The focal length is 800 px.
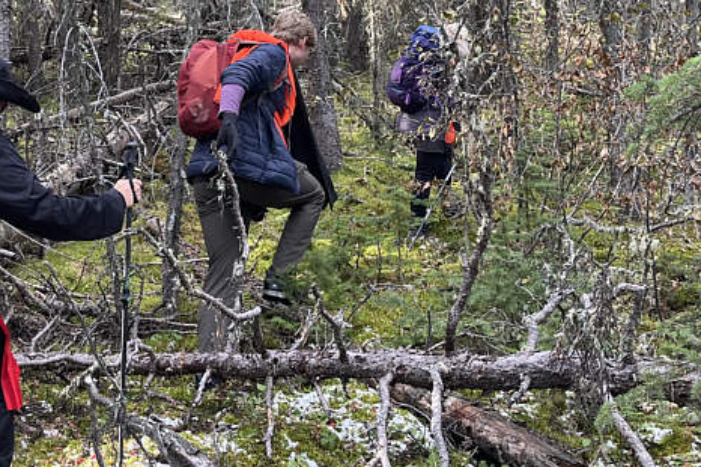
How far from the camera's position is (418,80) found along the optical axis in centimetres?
721

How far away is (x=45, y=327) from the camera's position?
5.47 meters

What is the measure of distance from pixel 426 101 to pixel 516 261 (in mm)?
3220

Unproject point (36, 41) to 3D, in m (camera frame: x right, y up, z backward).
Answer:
(-4.09, 2.49, -9.96)

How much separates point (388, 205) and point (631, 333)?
474 cm

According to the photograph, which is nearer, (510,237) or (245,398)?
(245,398)

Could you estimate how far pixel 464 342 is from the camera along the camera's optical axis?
228 inches

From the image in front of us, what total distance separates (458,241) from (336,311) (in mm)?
2296

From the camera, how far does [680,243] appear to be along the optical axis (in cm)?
704

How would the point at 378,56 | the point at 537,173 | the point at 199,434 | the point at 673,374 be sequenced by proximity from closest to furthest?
the point at 673,374, the point at 199,434, the point at 537,173, the point at 378,56

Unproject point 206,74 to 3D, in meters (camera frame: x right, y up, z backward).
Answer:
(-0.92, 1.01, -5.01)

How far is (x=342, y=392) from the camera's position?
5377mm

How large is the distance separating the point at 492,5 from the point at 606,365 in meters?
2.59

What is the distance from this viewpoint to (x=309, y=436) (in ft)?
15.8

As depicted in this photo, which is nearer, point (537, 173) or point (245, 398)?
point (245, 398)

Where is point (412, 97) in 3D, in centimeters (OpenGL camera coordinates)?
(65, 146, -859)

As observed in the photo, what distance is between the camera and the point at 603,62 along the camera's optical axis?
6.46 metres

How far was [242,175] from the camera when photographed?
5172 mm

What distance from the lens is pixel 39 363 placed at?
4960 mm

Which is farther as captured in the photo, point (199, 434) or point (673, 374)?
point (199, 434)

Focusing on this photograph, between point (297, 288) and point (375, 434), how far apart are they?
1.45 meters

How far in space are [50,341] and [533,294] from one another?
3.43 metres

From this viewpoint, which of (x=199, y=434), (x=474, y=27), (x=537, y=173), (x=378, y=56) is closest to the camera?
(x=199, y=434)
